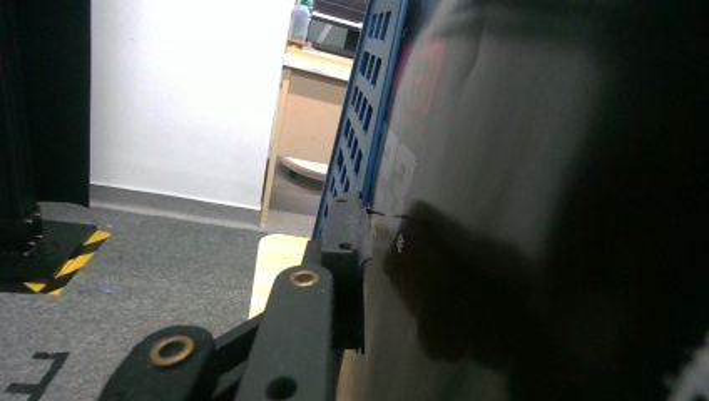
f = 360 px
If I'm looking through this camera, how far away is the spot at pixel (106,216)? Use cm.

Close to 135.5 cm.

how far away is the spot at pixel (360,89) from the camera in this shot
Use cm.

18.2 cm, roughly.

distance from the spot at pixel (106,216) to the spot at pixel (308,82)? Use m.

It's about 0.914 m.

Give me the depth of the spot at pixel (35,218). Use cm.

108.8 cm.

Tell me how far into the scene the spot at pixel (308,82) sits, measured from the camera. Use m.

Roughly 1.375 m from the viewpoint.

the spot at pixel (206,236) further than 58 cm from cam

Yep.

